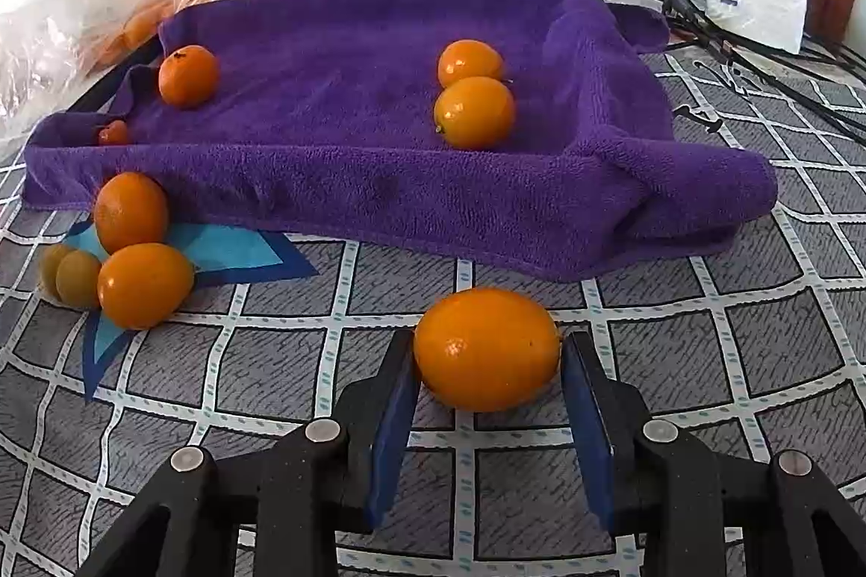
Operator: If the purple towel at pixel (331, 131) is the reference, is the small orange fruit at pixel (488, 346) closer to the camera or farther away?
Robot: closer
Operator: The small orange fruit at pixel (488, 346): which way does the purple towel at pixel (331, 131) have to move to get there, right or left?
Robot: right
Operator: Looking at the frame, which way is the purple towel at pixel (331, 131) from the small orange fruit at pixel (488, 346), up or down?
Robot: up
Operator: Does the small orange fruit at pixel (488, 346) measure over 5.1cm across? Answer yes or no.
Robot: no
